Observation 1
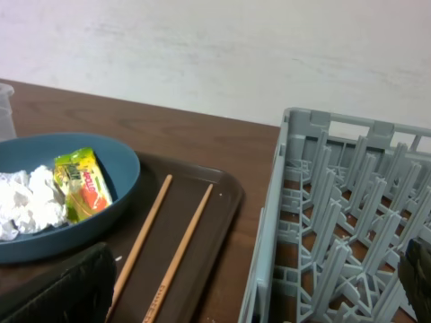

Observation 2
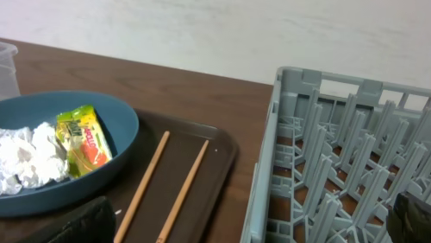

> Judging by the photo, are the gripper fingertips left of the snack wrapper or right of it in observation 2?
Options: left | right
right
